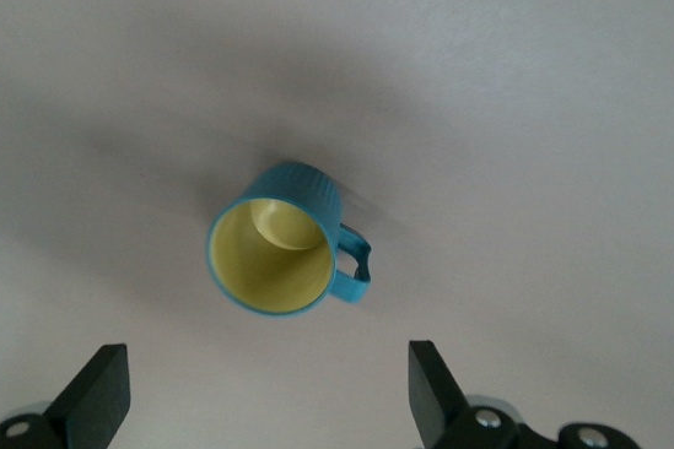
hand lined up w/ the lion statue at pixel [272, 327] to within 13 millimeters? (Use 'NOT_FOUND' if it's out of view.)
NOT_FOUND
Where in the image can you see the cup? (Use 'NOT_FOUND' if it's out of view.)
[279, 255]
